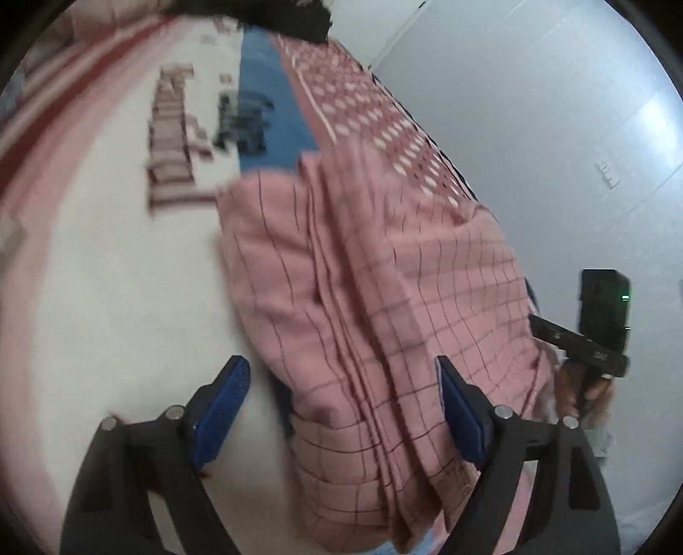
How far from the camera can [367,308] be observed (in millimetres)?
97

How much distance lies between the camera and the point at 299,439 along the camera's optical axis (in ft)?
0.301

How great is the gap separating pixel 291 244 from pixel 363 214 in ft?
0.107

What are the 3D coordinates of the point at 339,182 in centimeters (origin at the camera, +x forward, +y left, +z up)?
(11.1, 0.0, 4.7)

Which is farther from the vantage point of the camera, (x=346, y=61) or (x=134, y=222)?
(x=346, y=61)

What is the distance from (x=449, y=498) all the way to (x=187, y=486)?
0.091 m

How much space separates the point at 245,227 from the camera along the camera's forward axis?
0.108 metres

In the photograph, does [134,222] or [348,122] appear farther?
[348,122]

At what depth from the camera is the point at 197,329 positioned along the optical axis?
114mm

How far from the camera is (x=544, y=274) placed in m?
1.174

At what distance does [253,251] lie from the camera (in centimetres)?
10.5

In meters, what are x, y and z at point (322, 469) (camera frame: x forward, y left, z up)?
(0.081, 0.007, -0.068)

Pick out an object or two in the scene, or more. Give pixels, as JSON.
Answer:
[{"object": "bedcover", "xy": [106, 256]}]

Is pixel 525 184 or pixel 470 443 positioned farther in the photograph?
pixel 525 184

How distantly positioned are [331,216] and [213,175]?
11.1cm

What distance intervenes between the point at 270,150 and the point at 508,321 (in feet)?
0.810

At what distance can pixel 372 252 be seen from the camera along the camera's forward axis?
101 mm

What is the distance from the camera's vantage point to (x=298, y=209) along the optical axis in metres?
0.111
